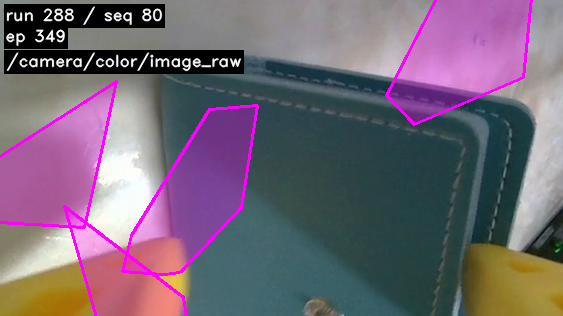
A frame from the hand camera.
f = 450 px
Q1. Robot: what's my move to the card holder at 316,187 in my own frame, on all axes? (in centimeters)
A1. 0.2 cm to the left, 1.6 cm up and 0.5 cm forward, relative to the hand.

